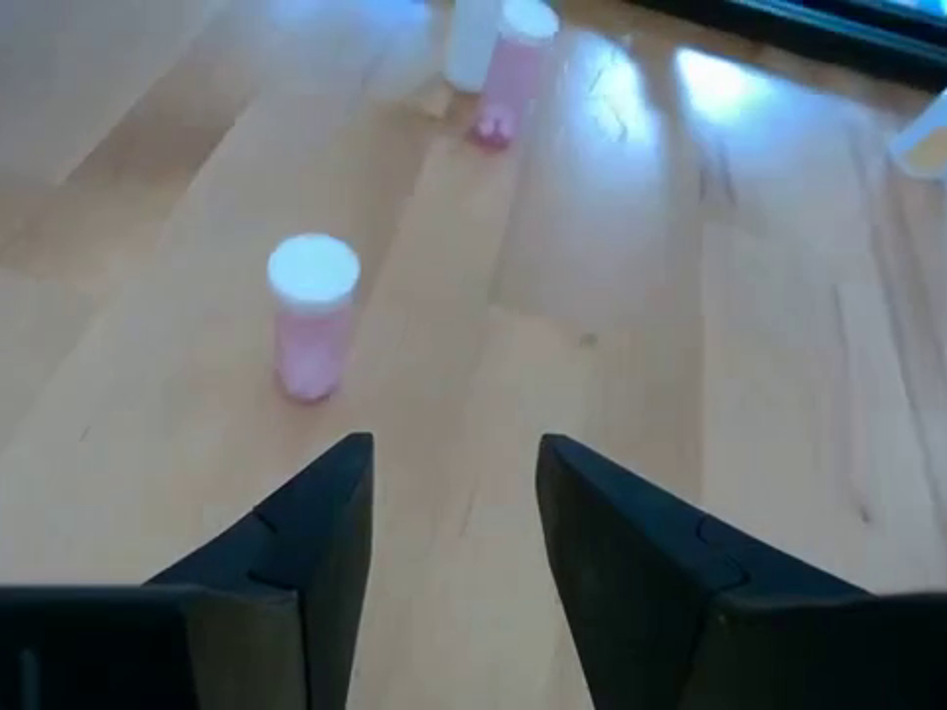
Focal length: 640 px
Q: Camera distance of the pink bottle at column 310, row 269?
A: 18.7 cm
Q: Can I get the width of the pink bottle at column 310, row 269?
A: 2.2 cm
